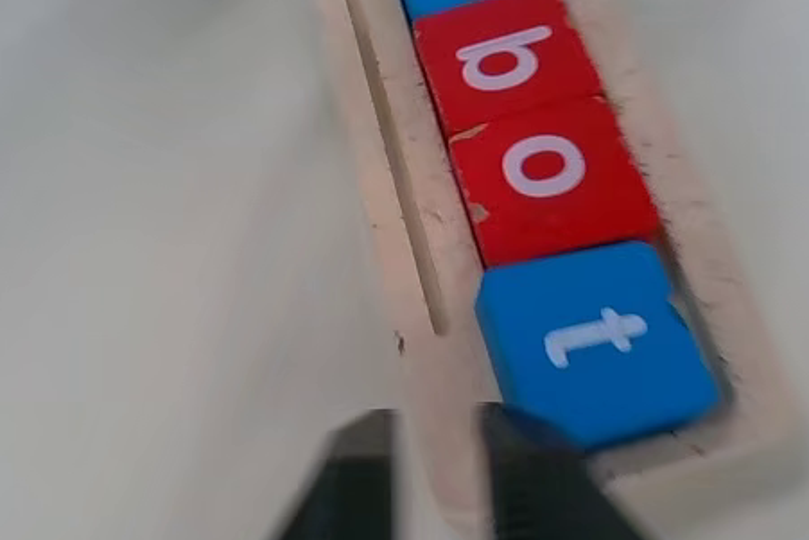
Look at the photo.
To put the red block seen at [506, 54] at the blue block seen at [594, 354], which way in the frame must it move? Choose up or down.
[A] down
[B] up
A

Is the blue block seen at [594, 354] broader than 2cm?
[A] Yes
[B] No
A

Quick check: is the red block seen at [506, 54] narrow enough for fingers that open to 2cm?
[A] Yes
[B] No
B

